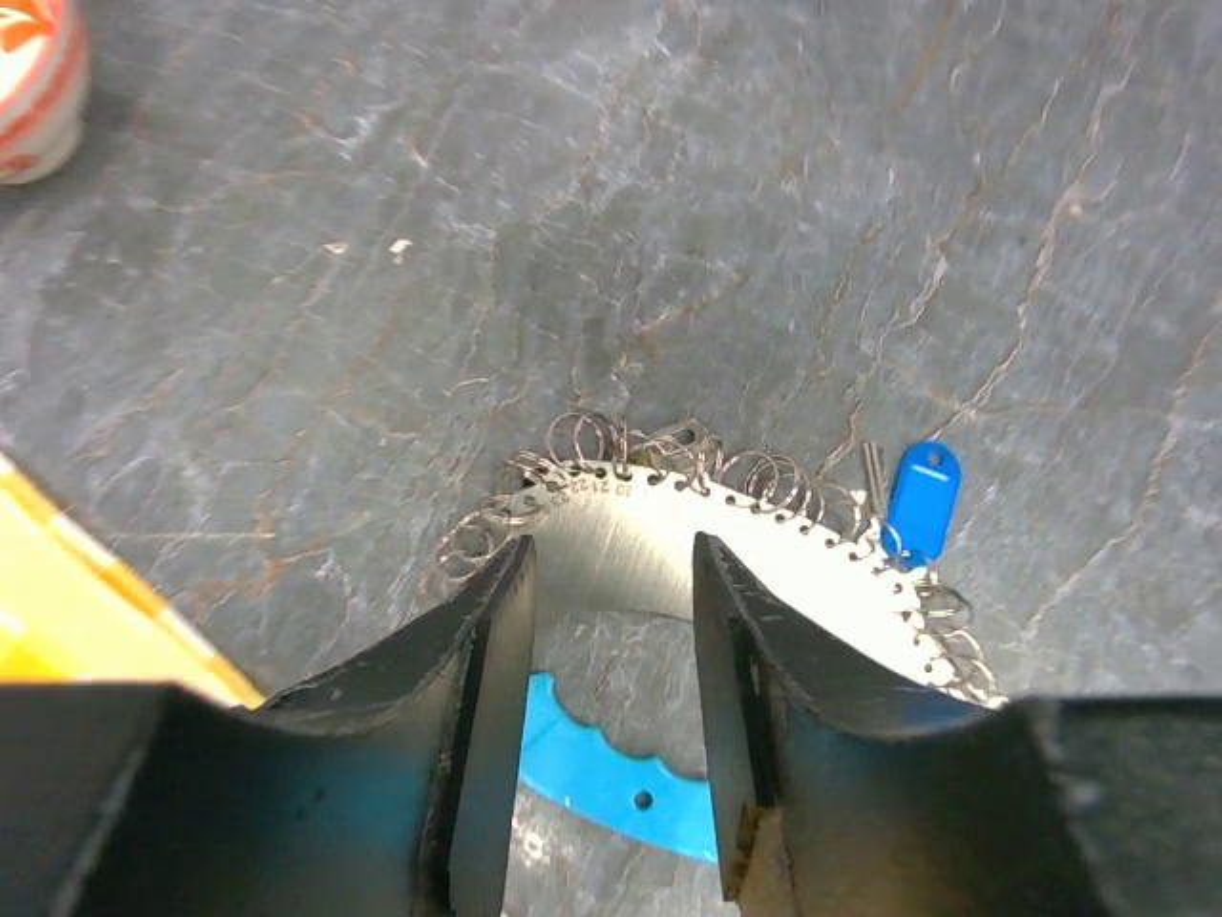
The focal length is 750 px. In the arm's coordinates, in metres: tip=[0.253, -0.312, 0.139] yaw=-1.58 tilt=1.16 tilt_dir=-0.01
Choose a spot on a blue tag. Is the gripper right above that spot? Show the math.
Blue tag: at (923, 495)
Going straight down, the gripper lands at: (618, 608)
Offset right in the picture: about 0.113 m
Offset up in the picture: about 0.040 m
Picture right, in the arm's axes = (cos(yaw), sin(yaw)) = (cos(-1.58), sin(-1.58)) = (-0.009, -1.000)
Picture up, in the arm's axes = (-sin(yaw), cos(yaw)) = (1.000, -0.009)
Move = offset right * picture right + offset up * picture up = 0.113 * (-0.009, -1.000) + 0.040 * (1.000, -0.009) = (0.039, -0.113) m
Goal = tip + move = (0.253, -0.312) + (0.039, -0.113) = (0.292, -0.425) m
Distance to move = sqrt(0.039^2 + (-0.113)^2) = 0.120 m
Lined up (within 0.02 m)? 0.120 >= 0.02, so no
